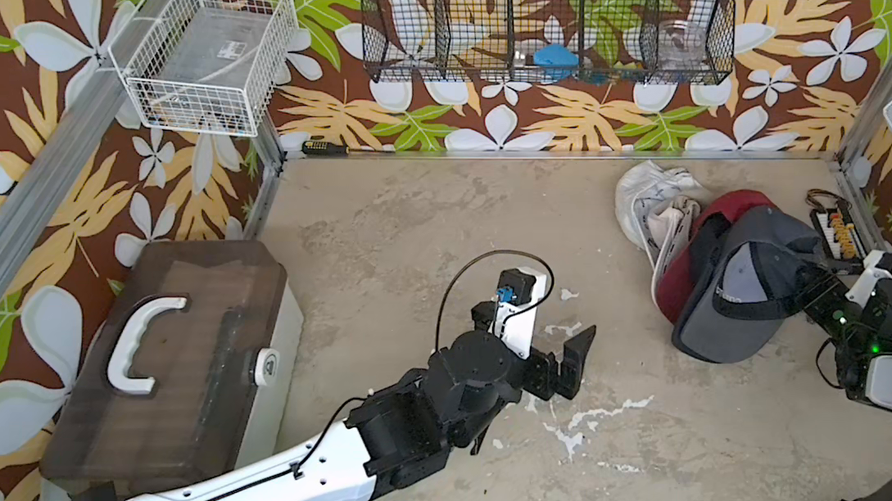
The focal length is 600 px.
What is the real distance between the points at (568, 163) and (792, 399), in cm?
59.6
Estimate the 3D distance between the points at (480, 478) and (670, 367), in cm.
33.6
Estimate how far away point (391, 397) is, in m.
0.59
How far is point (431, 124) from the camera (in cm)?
122.6
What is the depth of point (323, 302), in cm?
102.0
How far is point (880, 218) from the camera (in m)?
1.18
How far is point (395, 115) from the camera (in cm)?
120.2
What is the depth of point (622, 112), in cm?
119.0
